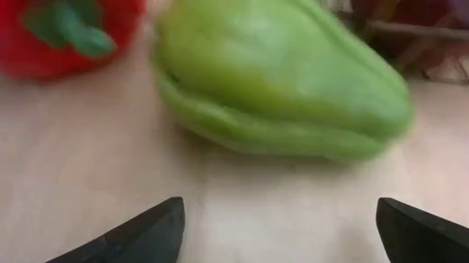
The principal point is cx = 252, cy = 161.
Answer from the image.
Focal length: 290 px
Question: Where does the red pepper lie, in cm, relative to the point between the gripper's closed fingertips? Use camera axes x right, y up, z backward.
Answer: (-8.9, 6.4, 0.2)

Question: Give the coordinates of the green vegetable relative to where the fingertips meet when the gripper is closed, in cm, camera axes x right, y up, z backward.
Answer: (-0.3, 4.2, 1.6)

